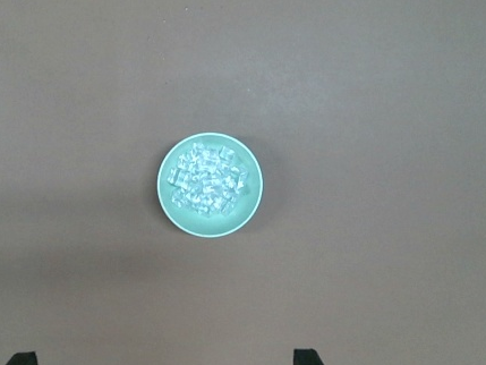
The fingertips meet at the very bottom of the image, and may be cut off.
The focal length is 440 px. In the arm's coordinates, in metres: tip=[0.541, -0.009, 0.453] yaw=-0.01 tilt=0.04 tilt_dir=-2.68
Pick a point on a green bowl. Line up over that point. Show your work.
Green bowl: at (196, 225)
Spot straight below the gripper: (194, 201)
Error right in the picture ≈ 0.002 m
Error up in the picture ≈ -0.032 m
Picture right, in the arm's axes = (cos(yaw), sin(yaw)) = (cos(-0.01), sin(-0.01)) = (1.000, -0.010)
Picture up, in the arm's axes = (-sin(yaw), cos(yaw)) = (0.010, 1.000)
Move = error right × picture right + error up × picture up = 0.002 × (1.000, -0.010) + (-0.032) × (0.010, 1.000) = (0.002, -0.032) m
Target = tip + move = (0.541, -0.009) + (0.002, -0.032) = (0.543, -0.041) m
Length of the move = √(0.002² + (-0.032)²) = 0.032 m
Lined up before moving (within 0.02 m)? 0.032 ≥ 0.02, so no
